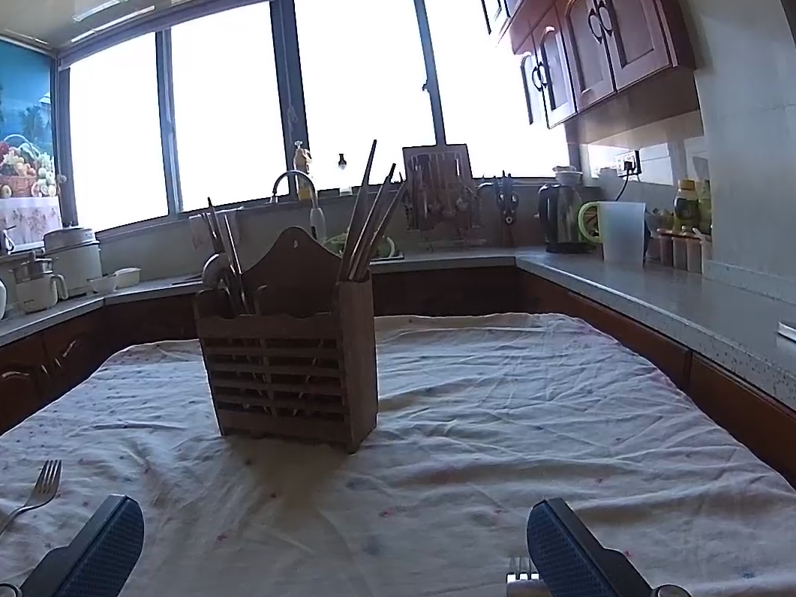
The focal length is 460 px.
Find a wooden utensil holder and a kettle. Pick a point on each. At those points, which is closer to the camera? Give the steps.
Wooden utensil holder: at (291, 369), depth: about 37.7 cm
Kettle: at (562, 200), depth: about 127.4 cm
Comparison: 37.7 < 127.4
Closer: wooden utensil holder
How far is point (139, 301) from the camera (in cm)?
151.5
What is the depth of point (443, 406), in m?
0.439
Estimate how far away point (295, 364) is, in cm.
37.4
